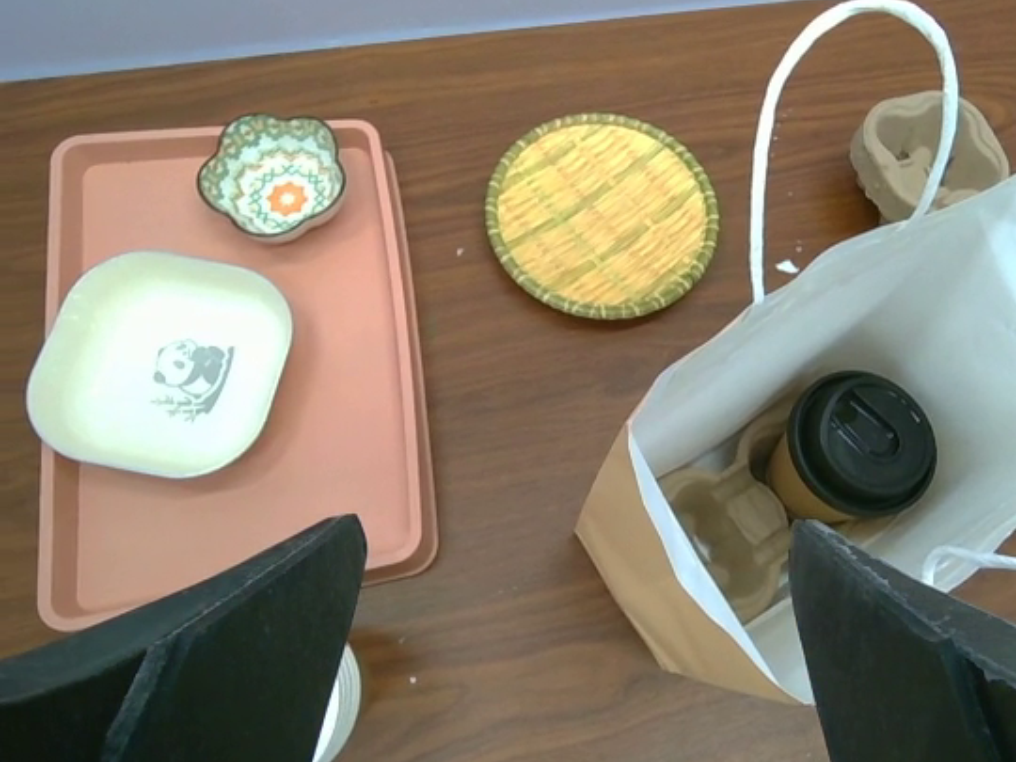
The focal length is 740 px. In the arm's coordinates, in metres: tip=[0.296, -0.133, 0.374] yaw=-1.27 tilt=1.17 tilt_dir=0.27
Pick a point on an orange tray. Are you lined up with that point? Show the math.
Orange tray: at (127, 539)
Spot straight below the gripper: (547, 623)
Offset right in the image ≈ -0.269 m
Offset up in the image ≈ 0.048 m
Image right, in the arm's axes = (cos(yaw), sin(yaw)) = (cos(-1.27), sin(-1.27)) = (0.296, -0.955)
Image up, in the arm's axes = (-sin(yaw), cos(yaw)) = (0.955, 0.296)
Move = offset right × image right + offset up × image up = -0.269 × (0.296, -0.955) + 0.048 × (0.955, 0.296) = (-0.034, 0.271) m
New position = tip + move = (0.296, -0.133) + (-0.034, 0.271) = (0.262, 0.138) m
Length of the move = √((-0.034)² + 0.271²) = 0.273 m
Lined up (within 0.02 m)? 0.273 ≥ 0.02, so no
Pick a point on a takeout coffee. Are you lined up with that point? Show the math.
Takeout coffee: at (855, 454)
Spot straight below the gripper: (547, 623)
Offset right in the image ≈ 0.167 m
Offset up in the image ≈ 0.086 m
Image right, in the arm's axes = (cos(yaw), sin(yaw)) = (cos(-1.27), sin(-1.27)) = (0.296, -0.955)
Image up, in the arm's axes = (-sin(yaw), cos(yaw)) = (0.955, 0.296)
Move = offset right × image right + offset up × image up = 0.167 × (0.296, -0.955) + 0.086 × (0.955, 0.296) = (0.132, -0.134) m
New position = tip + move = (0.296, -0.133) + (0.132, -0.134) = (0.428, -0.267) m
Length of the move = √(0.132² + (-0.134)²) = 0.188 m
Lined up (within 0.02 m)? 0.188 ≥ 0.02, so no
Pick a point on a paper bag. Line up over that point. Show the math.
Paper bag: at (992, 303)
Spot straight below the gripper: (547, 623)
Offset right in the image ≈ 0.208 m
Offset up in the image ≈ 0.141 m
Image right, in the arm's axes = (cos(yaw), sin(yaw)) = (cos(-1.27), sin(-1.27)) = (0.296, -0.955)
Image up, in the arm's axes = (-sin(yaw), cos(yaw)) = (0.955, 0.296)
Move = offset right × image right + offset up × image up = 0.208 × (0.296, -0.955) + 0.141 × (0.955, 0.296) = (0.196, -0.157) m
New position = tip + move = (0.296, -0.133) + (0.196, -0.157) = (0.492, -0.290) m
Length of the move = √(0.196² + (-0.157)²) = 0.251 m
Lined up before moving (within 0.02 m)? 0.251 ≥ 0.02, so no
